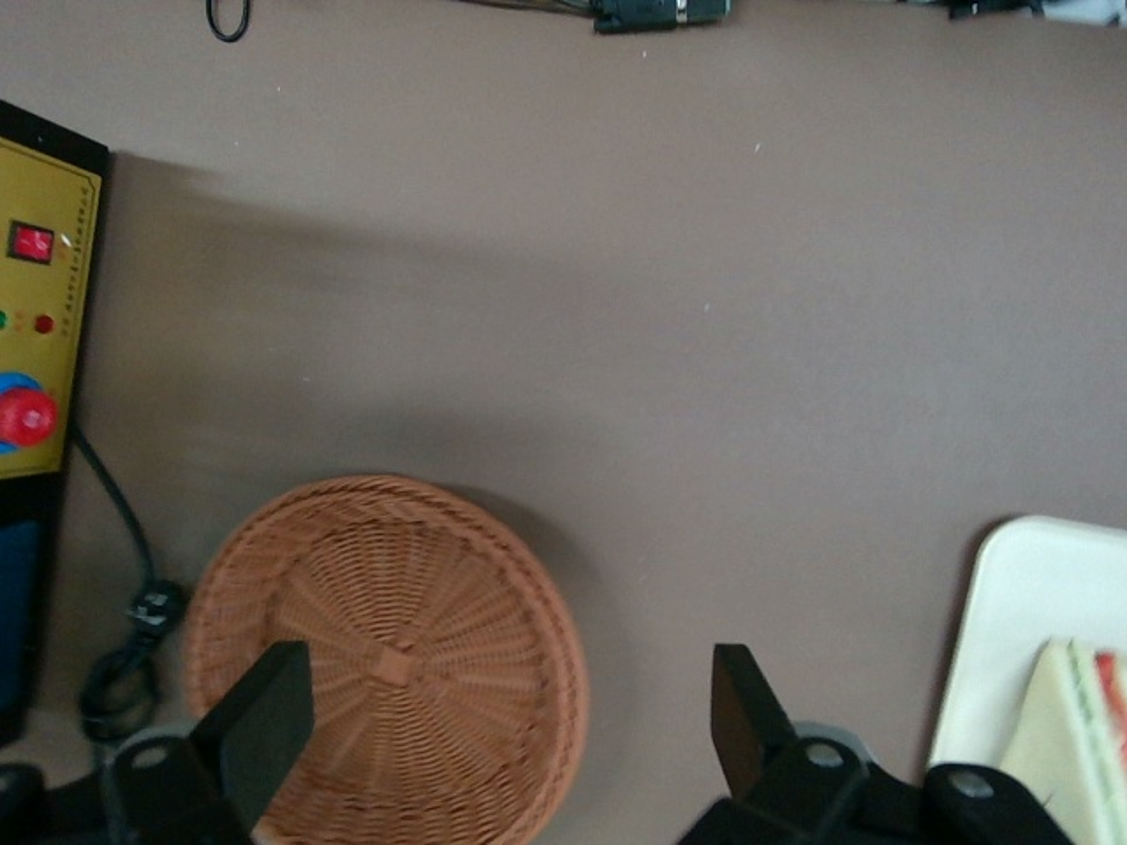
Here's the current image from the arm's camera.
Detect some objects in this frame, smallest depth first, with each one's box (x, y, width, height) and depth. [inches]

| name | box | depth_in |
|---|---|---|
| white tray | [930, 516, 197, 250] | 17.9 |
| yellow black control box | [0, 102, 109, 643] | 18.6 |
| brown wicker basket | [185, 475, 405, 370] | 19.7 |

